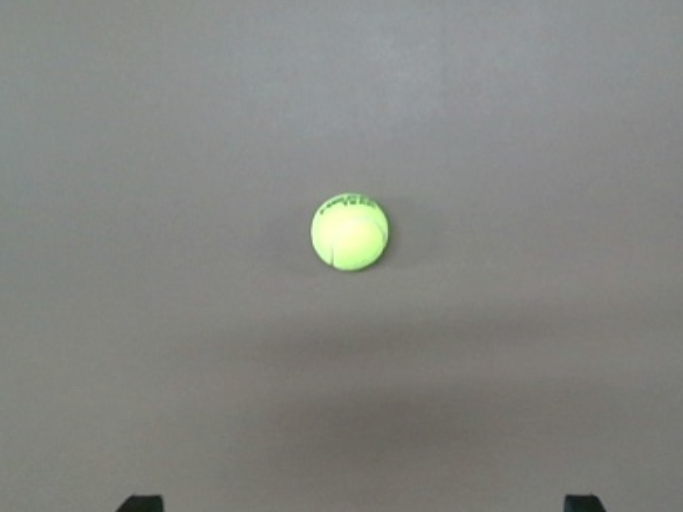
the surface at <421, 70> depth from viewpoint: 59.7 centimetres.
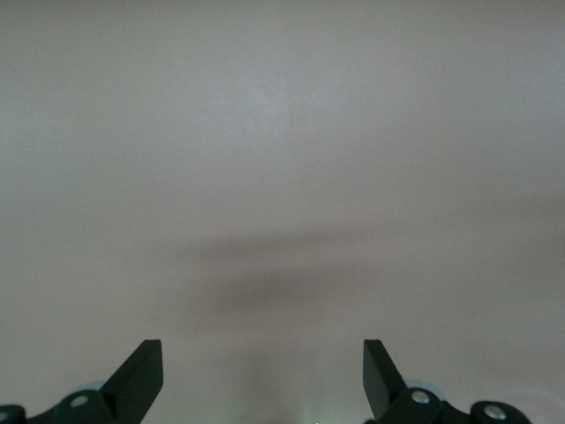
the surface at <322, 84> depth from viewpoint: 58.1 centimetres.
